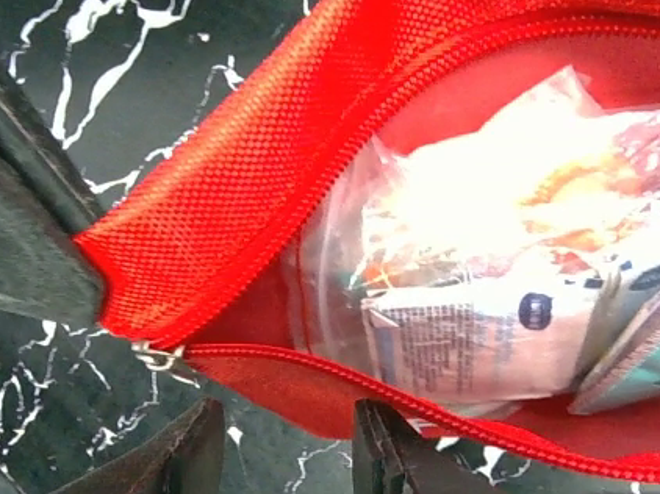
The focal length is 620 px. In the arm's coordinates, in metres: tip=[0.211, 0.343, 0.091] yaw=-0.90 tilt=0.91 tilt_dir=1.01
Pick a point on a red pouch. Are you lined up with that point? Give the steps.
Red pouch: pixel (418, 46)
Where the gripper would land, going straight down: (372, 380)
Error right in the picture: about 0.038 m
Error up in the picture: about 0.070 m
Picture right, in the arm's axes = (cos(yaw), sin(yaw)) = (cos(-0.90), sin(-0.90)) = (0.622, -0.783)
Picture up, in the arm's axes = (-sin(yaw), cos(yaw)) = (0.783, 0.622)
Move = error right * picture right + error up * picture up = 0.038 * (0.622, -0.783) + 0.070 * (0.783, 0.622) = (0.078, 0.014) m
Goal = tip + move = (0.211, 0.343) + (0.078, 0.014) = (0.289, 0.357) m
Distance to move = sqrt(0.078^2 + 0.014^2) = 0.079 m
Lined up (within 0.02 m)? 0.079 >= 0.02, so no
